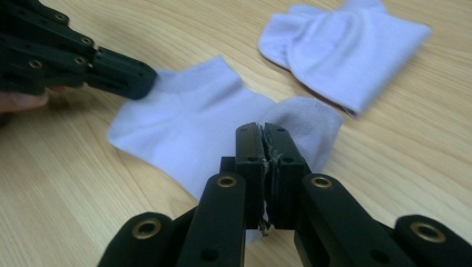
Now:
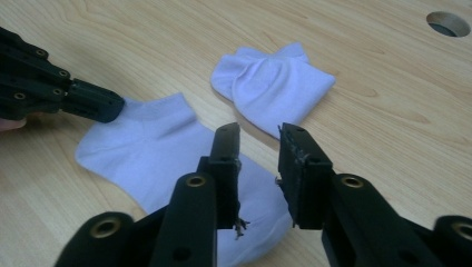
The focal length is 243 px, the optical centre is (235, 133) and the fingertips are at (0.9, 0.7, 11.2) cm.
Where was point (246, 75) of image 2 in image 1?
[304, 35]
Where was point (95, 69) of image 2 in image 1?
[127, 44]
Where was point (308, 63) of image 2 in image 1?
[389, 14]
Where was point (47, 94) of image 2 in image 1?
[68, 62]
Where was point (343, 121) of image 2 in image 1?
[443, 88]
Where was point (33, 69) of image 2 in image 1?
[53, 36]
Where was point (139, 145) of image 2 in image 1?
[177, 120]
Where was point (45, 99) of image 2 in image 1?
[66, 70]
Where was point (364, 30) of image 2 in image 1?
out of view
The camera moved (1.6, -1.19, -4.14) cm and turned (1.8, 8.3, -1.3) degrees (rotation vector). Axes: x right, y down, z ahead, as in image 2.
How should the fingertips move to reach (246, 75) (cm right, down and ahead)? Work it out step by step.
Match in image 1: (304, 35)
Lens distortion: small
Corrected for the turn = (304, 35) rotated by (-1.8, -8.3, 1.3) degrees = (269, 48)
Shift in y = 48 - 75 = -27 px
Pixels from centre = 48 - 133 = -85 px
Depth = (focal length * move down - pixels from centre * move ahead) / shift = (243 * (-1.19) - (-85) * (-4.14)) / (-27) = (-289.17 - 351.9) / (-27) = -641.07 / (-27) = 23.7 cm
Right of the camera = (x - centre x) * depth / focal length = (246 - 235) * 23.7 / 243 = 1.1 cm
Down from the camera = (y - centre y) * depth / focal length = (75 - 133) * 23.7 / 243 = -5.7 cm
Offset = (right, down, depth) - fingertips = (1.1, -5.7, 23.7) - (0.9, 0.7, 11.2) = (0.2, -6.4, 12.5) cm
Would the fingertips close on that exact spot? no
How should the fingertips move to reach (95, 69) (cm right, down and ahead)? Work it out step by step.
Match in image 1: (127, 44)
Lens distortion: small
Corrected for the turn = (127, 44) rotated by (-1.8, -8.3, 1.3) degrees = (85, 43)
Shift in y = 43 - 69 = -26 px
Pixels from centre = 43 - 133 = -90 px
Depth = (focal length * move down - pixels from centre * move ahead) / shift = (243 * (-1.19) - (-90) * (-4.14)) / (-26) = (-289.17 - 372.6) / (-26) = -661.77 / (-26) = 25.5 cm
Right of the camera ≈ -14.9 cm
Down from the camera ≈ -6.8 cm
Offset = (right, down, depth) - fingertips = (-14.9, -6.8, 25.5) - (0.9, 0.7, 11.2) = (-15.8, -7.5, 14.3) cm
Would the fingertips close on that exact spot? no
